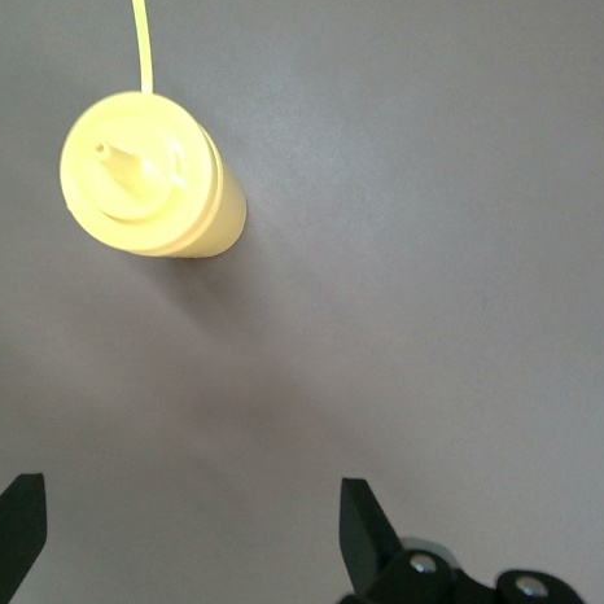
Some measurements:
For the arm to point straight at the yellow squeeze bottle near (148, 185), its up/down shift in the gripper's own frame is 10.1 cm up.
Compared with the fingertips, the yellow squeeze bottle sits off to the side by 1.9 cm to the left.
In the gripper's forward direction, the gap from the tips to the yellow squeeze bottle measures 3.3 cm.
